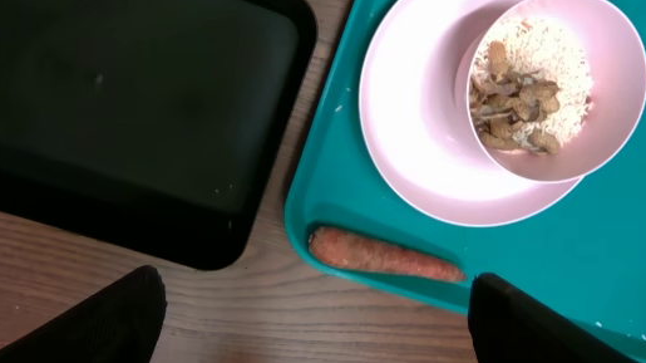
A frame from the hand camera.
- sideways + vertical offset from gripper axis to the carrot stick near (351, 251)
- Right by 23 mm, down by 121 mm.
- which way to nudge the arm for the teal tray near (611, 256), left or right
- Right.
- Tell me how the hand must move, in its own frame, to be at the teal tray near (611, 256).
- Right by 241 mm, down by 156 mm, forward by 188 mm.
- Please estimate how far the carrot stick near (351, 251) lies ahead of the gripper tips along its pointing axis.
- About 154 mm.
